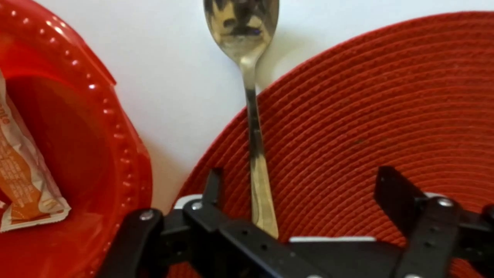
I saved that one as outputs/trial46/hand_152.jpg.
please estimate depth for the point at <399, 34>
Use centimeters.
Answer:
It's about 14.9 cm away.
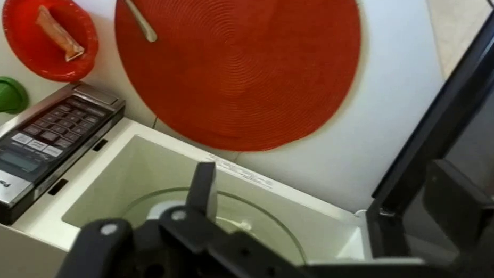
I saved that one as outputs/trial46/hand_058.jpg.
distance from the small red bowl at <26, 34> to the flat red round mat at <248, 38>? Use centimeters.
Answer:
The distance is about 34.7 cm.
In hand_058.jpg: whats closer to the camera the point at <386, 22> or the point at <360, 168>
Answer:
The point at <386, 22> is nearer.
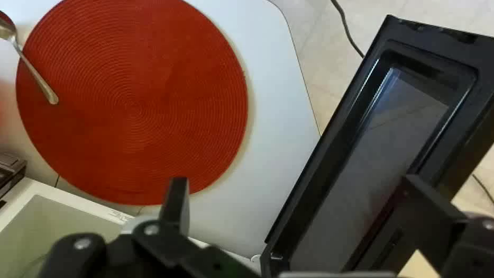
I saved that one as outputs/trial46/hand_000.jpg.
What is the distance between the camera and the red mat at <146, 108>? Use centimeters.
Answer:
Close to 62.1 cm.
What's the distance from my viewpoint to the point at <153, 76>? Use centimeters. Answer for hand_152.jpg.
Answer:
It's 15.7 cm away.
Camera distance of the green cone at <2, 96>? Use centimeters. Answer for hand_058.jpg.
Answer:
Maybe 66.0 cm.
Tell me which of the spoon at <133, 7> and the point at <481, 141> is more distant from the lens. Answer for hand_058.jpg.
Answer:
the spoon at <133, 7>
